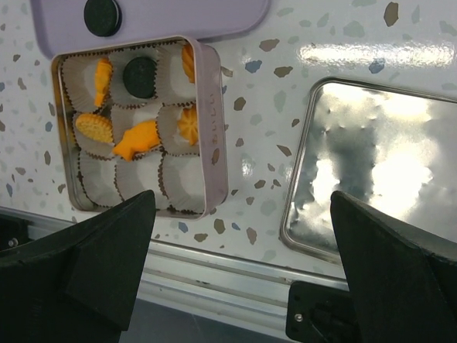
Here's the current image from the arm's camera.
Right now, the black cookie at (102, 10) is 32 centimeters from the gripper tips.
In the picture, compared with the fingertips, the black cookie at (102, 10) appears higher.
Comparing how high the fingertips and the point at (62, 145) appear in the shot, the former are lower.
